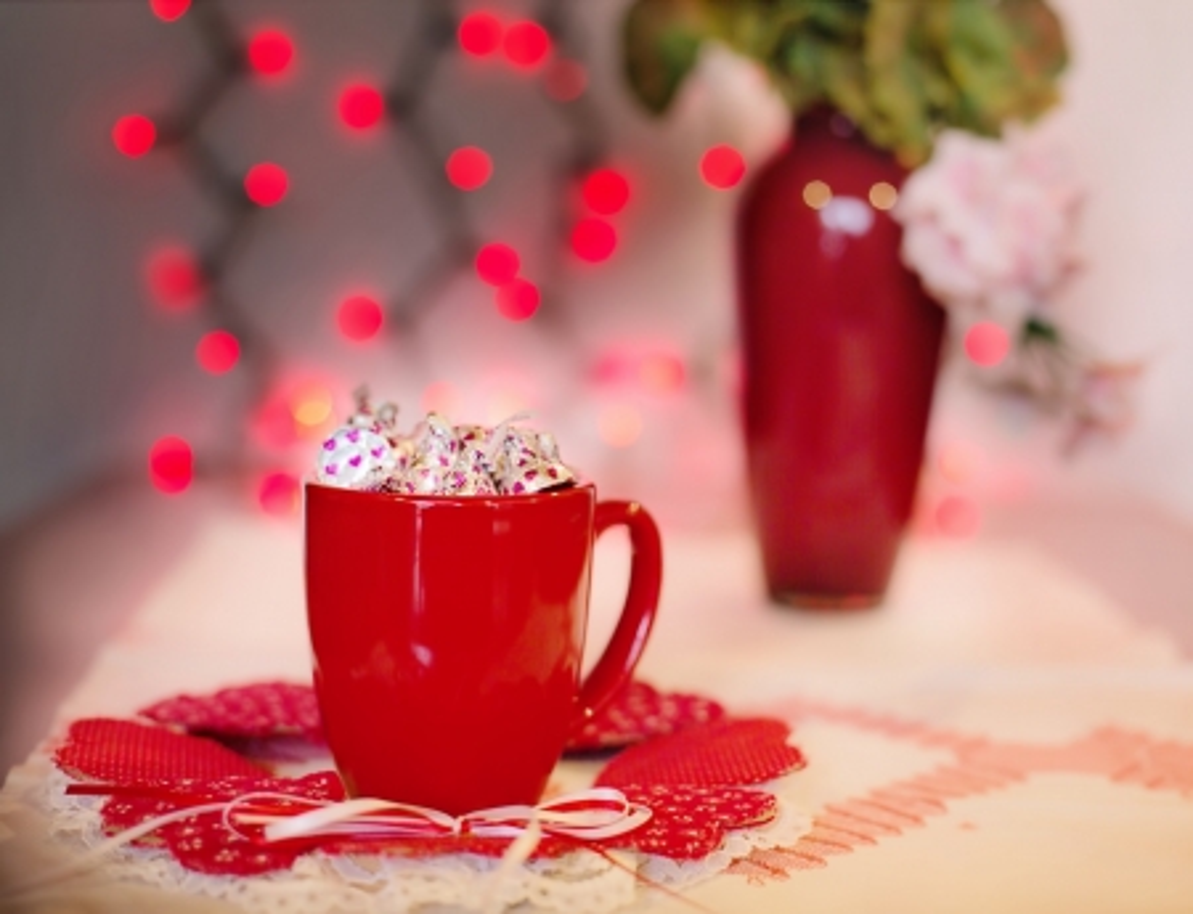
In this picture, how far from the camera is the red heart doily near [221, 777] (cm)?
Its depth is about 65.3 centimeters.
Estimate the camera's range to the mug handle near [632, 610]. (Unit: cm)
Close to 67.7 centimeters.
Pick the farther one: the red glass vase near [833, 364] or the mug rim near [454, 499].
The red glass vase, it's more distant.
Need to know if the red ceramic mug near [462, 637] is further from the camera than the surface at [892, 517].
No.
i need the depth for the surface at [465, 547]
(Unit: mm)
Close to 615 millimeters.
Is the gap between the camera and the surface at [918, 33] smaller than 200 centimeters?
Yes.
